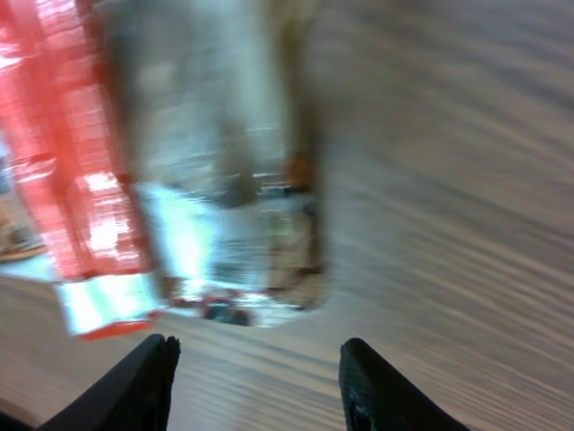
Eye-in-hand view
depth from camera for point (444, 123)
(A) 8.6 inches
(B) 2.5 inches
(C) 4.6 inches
C

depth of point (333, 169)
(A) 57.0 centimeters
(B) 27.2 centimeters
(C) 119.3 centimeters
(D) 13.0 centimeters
D

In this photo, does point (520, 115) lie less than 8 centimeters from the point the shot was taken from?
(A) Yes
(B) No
B

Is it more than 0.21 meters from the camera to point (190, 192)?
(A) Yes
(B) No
B

